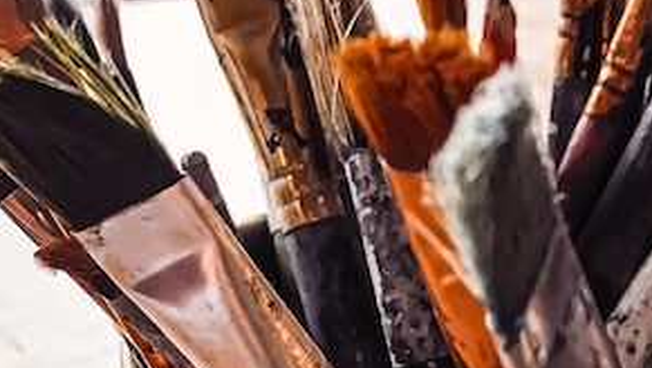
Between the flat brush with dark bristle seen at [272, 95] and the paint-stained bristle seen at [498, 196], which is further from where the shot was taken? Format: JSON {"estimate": "flat brush with dark bristle"}
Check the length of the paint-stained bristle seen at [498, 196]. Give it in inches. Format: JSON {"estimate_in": 1.2}
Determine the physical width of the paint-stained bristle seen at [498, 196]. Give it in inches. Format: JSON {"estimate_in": 0.5}
